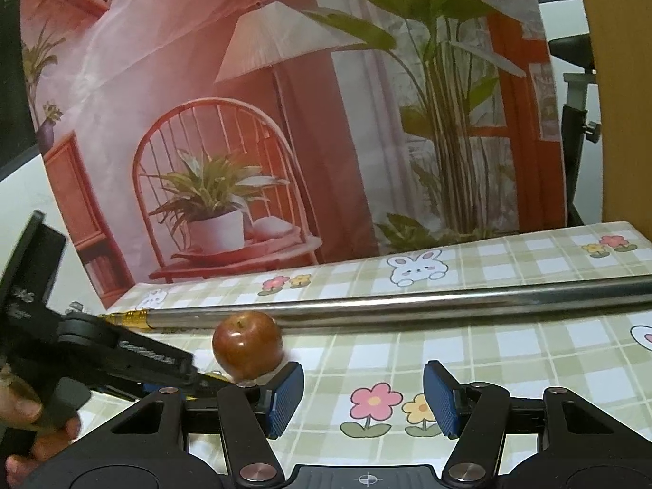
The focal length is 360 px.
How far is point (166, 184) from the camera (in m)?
0.671
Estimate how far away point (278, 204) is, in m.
0.684
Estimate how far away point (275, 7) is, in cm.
47.6
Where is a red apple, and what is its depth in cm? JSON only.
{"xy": [246, 342], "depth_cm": 29.9}
